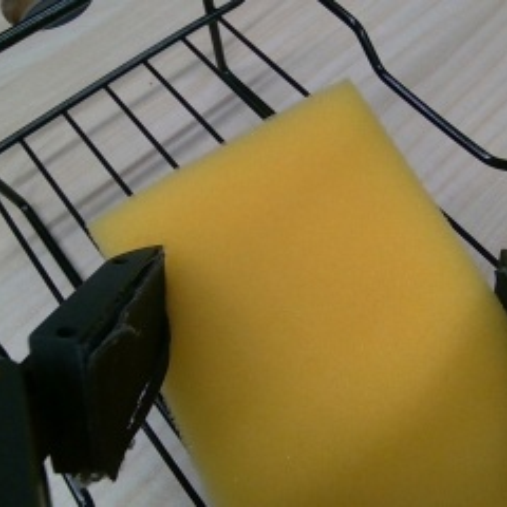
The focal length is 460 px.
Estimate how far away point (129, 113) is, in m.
0.20
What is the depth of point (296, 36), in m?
0.22
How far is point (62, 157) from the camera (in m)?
0.20
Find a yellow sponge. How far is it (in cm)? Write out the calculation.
Pixel: (345, 400)
Opposite edges: (200, 473), (482, 282)
Span in pixels = √((482 − 200)² + (473 − 282)²) = 341 px
Physical span ≈ 7.0 cm
Depth = focal length × physical span / span in pixels = 460 × 7.0 / 341 = 9.4 cm
